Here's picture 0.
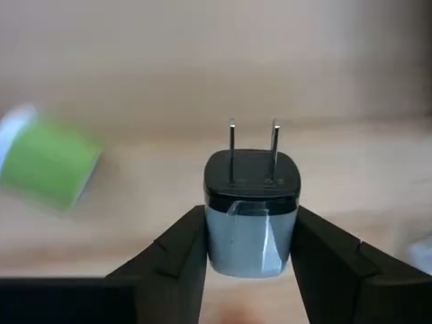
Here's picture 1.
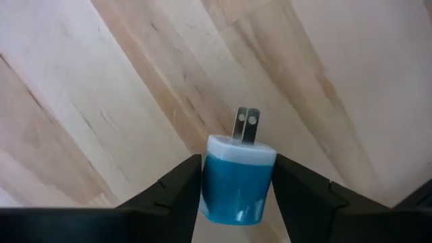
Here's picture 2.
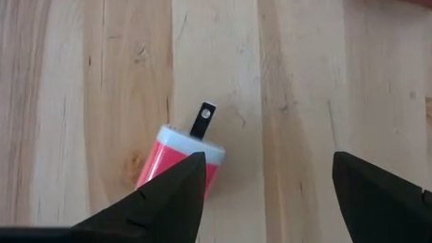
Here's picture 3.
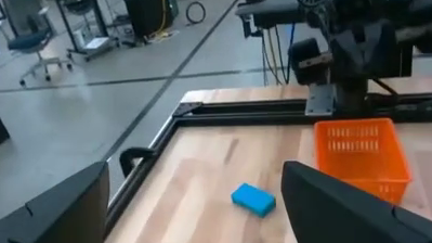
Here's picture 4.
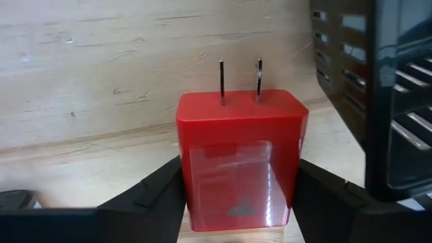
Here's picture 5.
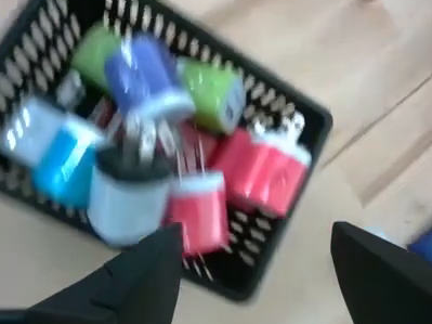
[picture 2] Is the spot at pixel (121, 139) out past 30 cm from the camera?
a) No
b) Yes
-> a) No
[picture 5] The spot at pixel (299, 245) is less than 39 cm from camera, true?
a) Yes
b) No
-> a) Yes
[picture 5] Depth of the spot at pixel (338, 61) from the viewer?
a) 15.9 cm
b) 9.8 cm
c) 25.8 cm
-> c) 25.8 cm
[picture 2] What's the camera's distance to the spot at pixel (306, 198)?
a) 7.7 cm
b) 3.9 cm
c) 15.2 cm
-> c) 15.2 cm
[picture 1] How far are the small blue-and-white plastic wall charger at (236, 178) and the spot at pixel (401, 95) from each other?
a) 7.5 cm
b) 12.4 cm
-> b) 12.4 cm
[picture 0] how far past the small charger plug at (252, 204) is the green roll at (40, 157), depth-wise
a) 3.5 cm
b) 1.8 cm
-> a) 3.5 cm
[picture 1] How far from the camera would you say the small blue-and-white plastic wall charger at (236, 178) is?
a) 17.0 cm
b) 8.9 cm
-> b) 8.9 cm
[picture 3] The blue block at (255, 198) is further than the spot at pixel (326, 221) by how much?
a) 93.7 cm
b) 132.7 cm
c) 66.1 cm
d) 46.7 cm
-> d) 46.7 cm
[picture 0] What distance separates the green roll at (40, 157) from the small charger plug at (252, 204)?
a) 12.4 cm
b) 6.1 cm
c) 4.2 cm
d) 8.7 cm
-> d) 8.7 cm
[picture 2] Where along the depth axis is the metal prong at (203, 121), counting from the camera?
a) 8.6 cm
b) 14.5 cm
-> b) 14.5 cm
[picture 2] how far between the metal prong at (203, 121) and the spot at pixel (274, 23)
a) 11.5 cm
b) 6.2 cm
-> b) 6.2 cm
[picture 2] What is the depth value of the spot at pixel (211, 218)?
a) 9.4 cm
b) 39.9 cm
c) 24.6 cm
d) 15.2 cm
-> d) 15.2 cm
